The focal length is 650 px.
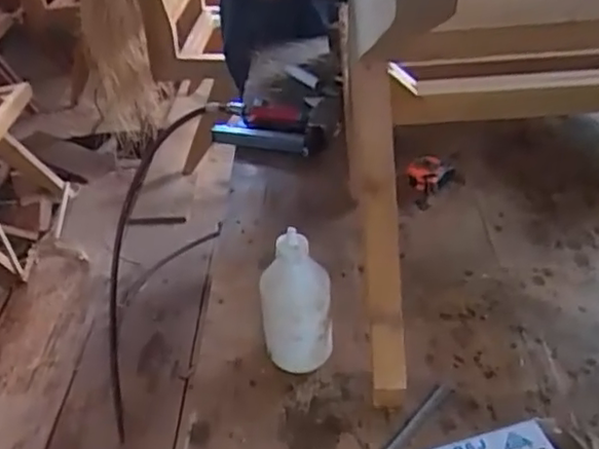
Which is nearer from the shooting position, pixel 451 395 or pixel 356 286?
pixel 451 395

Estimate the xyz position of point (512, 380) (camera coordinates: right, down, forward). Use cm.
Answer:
(22.7, 16.8, 70.3)

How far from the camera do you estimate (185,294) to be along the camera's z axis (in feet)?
6.572

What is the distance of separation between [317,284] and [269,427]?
158 mm

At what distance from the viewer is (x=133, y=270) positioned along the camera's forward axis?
2.120m

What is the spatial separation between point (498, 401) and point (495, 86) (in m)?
0.449

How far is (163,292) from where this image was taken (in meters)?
1.987

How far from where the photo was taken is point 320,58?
1515 millimetres

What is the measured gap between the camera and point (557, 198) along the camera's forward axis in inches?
38.48

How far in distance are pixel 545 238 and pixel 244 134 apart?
0.519 meters

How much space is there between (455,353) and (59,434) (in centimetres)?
120.2

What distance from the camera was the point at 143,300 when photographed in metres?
1.954

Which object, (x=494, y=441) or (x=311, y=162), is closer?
(x=494, y=441)

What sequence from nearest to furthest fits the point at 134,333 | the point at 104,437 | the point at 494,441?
1. the point at 494,441
2. the point at 104,437
3. the point at 134,333

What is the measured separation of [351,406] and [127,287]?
1389 mm

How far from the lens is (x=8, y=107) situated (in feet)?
6.775

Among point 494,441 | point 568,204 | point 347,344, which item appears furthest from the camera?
point 568,204

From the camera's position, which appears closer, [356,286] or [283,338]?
[283,338]

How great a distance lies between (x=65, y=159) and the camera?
278.9 centimetres

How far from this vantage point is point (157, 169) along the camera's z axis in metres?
2.716

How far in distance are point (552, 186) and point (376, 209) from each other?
443 millimetres

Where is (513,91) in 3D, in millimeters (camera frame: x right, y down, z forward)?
(291, -180, 923)

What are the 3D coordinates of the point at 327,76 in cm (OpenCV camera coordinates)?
(5.6, -30.6, 138.4)
